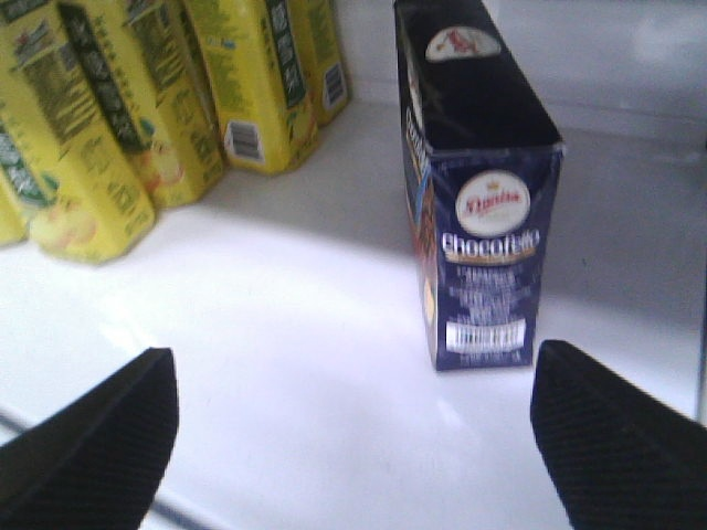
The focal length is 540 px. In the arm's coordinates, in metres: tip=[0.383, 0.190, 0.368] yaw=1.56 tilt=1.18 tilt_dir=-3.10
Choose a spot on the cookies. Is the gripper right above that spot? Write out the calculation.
Cookies: pixel (474, 199)
Spot straight below the gripper: below the image
Error right in the image ~ 0.038 m
Error up in the image ~ 0.070 m
Image right, in the arm's axes = (cos(yaw), sin(yaw)) = (cos(1.56), sin(1.56)) = (0.011, 1.000)
Image up, in the arm's axes = (-sin(yaw), cos(yaw)) = (-1.000, 0.011)
Move = error right * image right + error up * image up = 0.038 * (0.011, 1.000) + 0.070 * (-1.000, 0.011) = (-0.070, 0.039) m
New position = tip + move = (0.383, 0.190) + (-0.070, 0.039) = (0.313, 0.229) m
Distance to move = sqrt((-0.070)**2 + 0.039**2) = 0.080 m
Lined up (within 0.02 m)? 0.080 >= 0.02, so no
